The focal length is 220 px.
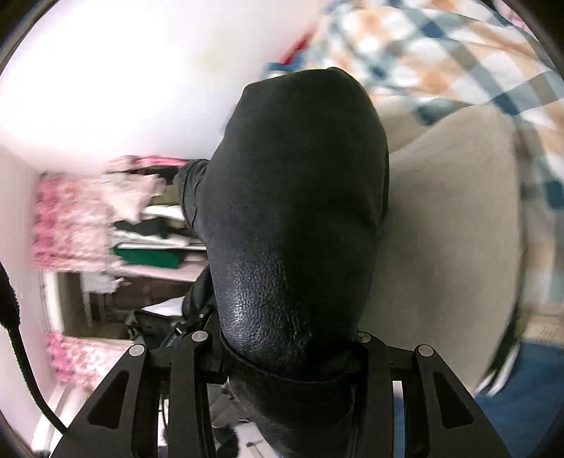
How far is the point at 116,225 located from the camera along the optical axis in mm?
1558

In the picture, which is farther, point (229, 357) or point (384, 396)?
point (229, 357)

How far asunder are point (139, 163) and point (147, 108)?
2.637 ft

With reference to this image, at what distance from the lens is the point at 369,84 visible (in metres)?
0.217

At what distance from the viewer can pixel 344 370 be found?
2.64 inches

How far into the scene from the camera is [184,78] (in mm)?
598

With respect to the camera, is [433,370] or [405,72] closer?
[433,370]

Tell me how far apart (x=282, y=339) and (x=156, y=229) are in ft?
6.397

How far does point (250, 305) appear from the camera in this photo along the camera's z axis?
0.074 metres

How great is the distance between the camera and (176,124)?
92.8 cm

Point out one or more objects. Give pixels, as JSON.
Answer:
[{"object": "beige cushion", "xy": [451, 218]}]

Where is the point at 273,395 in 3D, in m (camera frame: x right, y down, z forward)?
(-0.002, 0.060, 0.065)

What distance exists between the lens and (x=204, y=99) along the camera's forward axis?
754 mm

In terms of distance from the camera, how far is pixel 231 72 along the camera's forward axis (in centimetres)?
60.0

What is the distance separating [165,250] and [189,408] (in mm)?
2093

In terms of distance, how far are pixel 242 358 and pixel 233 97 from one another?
94.8 cm

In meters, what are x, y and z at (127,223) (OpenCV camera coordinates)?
(-1.373, -0.115, 1.589)

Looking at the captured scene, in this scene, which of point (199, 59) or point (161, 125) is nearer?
point (199, 59)
